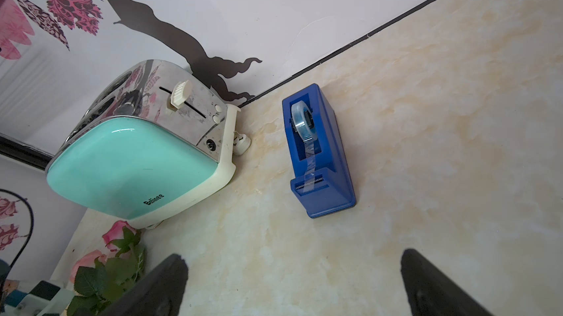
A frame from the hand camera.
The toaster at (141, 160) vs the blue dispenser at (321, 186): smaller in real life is the blue dispenser.
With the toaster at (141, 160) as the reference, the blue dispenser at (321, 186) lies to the right in the picture.
